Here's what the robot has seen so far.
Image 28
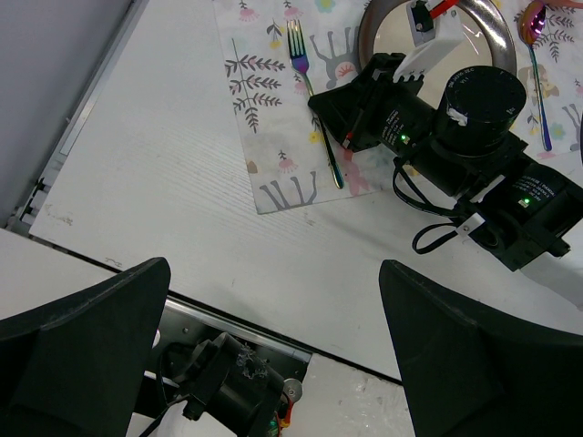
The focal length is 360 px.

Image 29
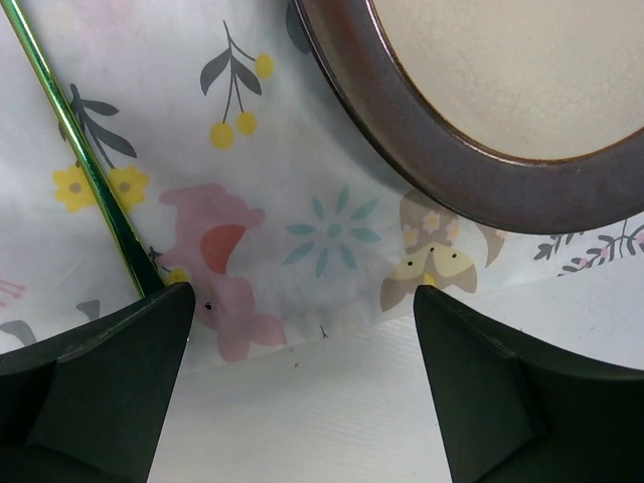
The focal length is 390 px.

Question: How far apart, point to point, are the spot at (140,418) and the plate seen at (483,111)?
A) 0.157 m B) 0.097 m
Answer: A) 0.157 m

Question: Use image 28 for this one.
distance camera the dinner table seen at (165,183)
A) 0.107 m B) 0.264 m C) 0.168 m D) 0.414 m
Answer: D) 0.414 m

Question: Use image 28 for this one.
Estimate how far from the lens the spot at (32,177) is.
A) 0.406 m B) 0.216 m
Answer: A) 0.406 m

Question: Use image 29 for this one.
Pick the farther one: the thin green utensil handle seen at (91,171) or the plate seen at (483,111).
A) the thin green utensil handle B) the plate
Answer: B) the plate

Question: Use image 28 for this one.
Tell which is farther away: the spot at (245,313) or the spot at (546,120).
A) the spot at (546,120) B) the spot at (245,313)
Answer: A) the spot at (546,120)

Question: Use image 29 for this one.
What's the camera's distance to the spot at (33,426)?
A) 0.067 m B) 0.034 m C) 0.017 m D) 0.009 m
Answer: A) 0.067 m

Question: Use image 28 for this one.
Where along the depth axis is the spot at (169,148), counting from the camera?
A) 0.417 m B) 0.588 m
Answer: A) 0.417 m

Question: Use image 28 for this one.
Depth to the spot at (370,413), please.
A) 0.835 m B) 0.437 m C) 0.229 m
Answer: B) 0.437 m

